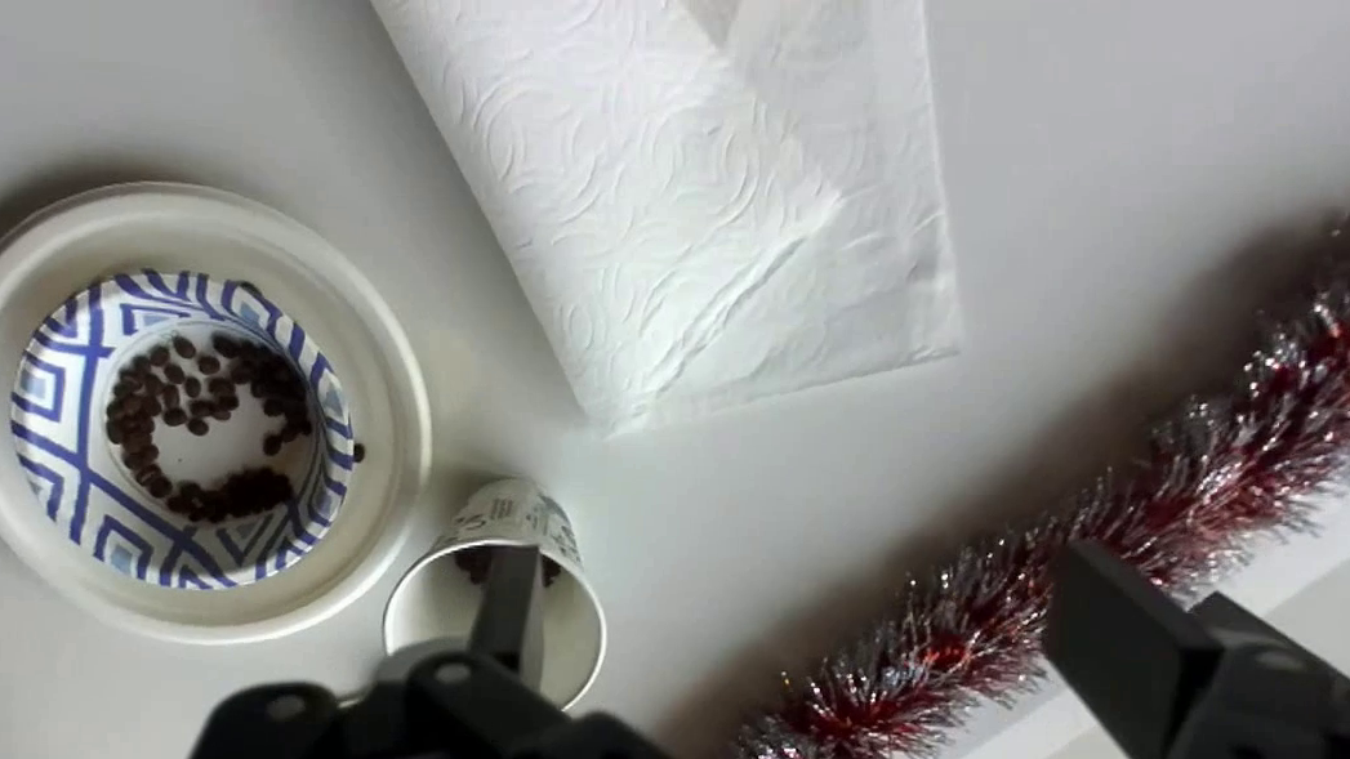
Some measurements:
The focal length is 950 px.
[request] How much is the width of the blue-patterned paper bowl? No need to be exact.
[reply] Roughly 0.15 m
